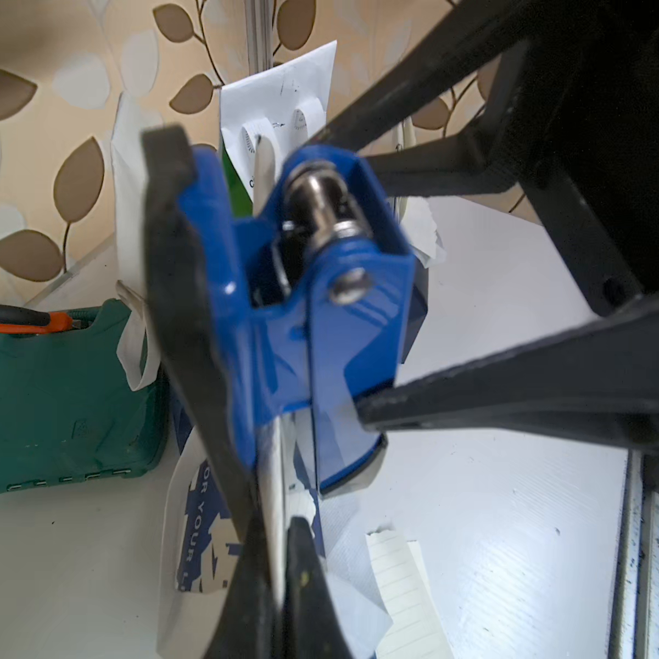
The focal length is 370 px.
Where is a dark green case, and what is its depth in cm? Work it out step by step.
Position in the image: (29, 415)
Edge pixels: (13, 335), (35, 487)
Apparent span = sqrt((35 - 13)^2 + (487 - 335)^2) = 154 px
Actual span: about 15.9 cm
Depth = focal length * actual span / apparent span = 370 * 15.9 / 154 = 38.2 cm
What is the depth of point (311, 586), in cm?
7.0
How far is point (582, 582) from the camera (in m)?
0.33
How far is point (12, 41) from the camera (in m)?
0.40
